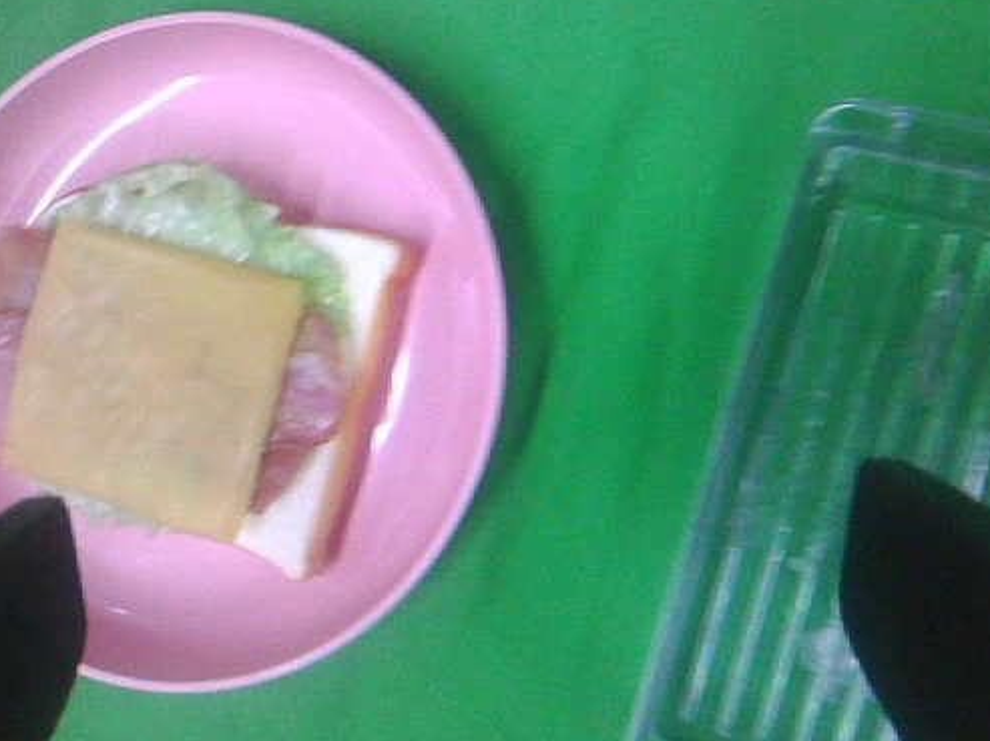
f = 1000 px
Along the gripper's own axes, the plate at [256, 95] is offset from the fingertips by 2.3 inches to the left, 0.5 inches up and 9.6 inches forward.
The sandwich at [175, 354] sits 8.2 inches from the gripper's fingertips.
